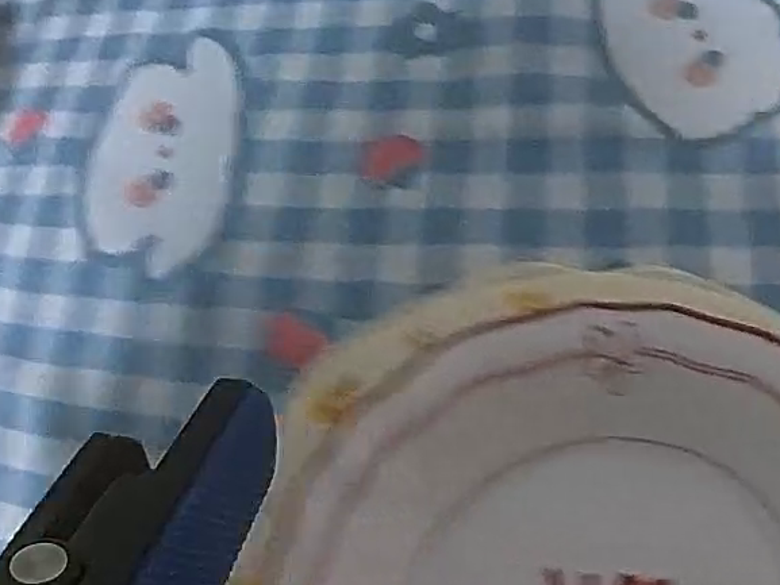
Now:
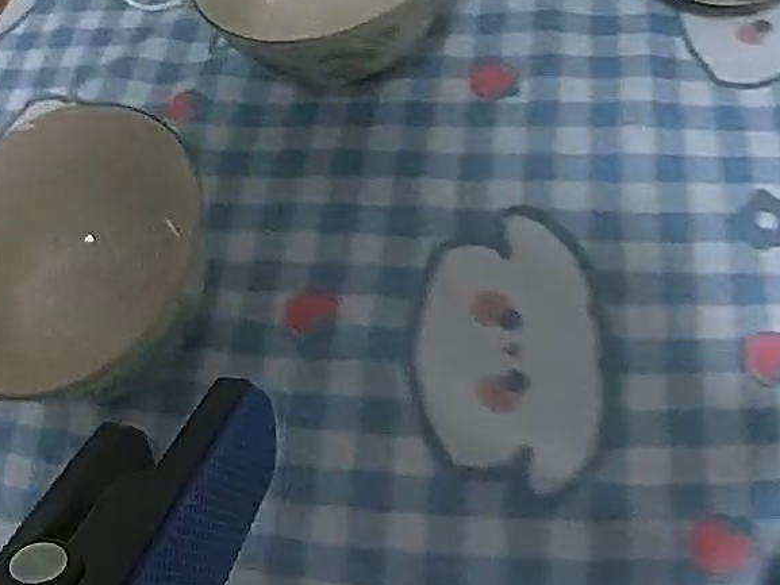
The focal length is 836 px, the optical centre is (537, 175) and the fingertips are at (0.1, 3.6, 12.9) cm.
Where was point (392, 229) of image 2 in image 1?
[102, 55]
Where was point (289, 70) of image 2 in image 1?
out of view
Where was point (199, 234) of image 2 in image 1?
out of view
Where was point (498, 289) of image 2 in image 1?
[167, 101]
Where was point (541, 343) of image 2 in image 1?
[190, 147]
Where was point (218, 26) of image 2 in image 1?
out of view
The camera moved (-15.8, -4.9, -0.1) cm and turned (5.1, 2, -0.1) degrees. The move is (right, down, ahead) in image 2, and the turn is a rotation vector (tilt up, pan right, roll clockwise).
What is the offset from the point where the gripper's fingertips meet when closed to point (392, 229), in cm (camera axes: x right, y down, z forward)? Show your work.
Same point in image 1: (102, 55)
Lens distortion: too large to triangulate
Depth by eye ≈ 35.3 cm
Right of the camera = (x - centre x) × depth / focal length = (392 - 537) × 35.3 / 836 = -6.1 cm
Down from the camera = (y - centre y) × depth / focal length = (229 - 175) × 35.3 / 836 = 2.3 cm
From the fingertips = (right, down, depth) - fingertips = (-6.1, 2.3, 35.3) - (0.1, 3.6, 12.9) = (-6.2, -1.3, 22.4) cm
Would closing now pinch that exact spot? no
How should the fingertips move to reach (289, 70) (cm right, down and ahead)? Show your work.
Same point in image 1: out of view, so can't triangulate
Depth by eye ≈ 34.9 cm
Right of the camera ≈ -10.7 cm
Down from the camera ≈ -4.5 cm
From the fingertips = (right, down, depth) - fingertips = (-10.7, -4.5, 34.9) - (0.1, 3.6, 12.9) = (-10.8, -8.1, 22.0) cm
Would closing now pinch that exact spot? no
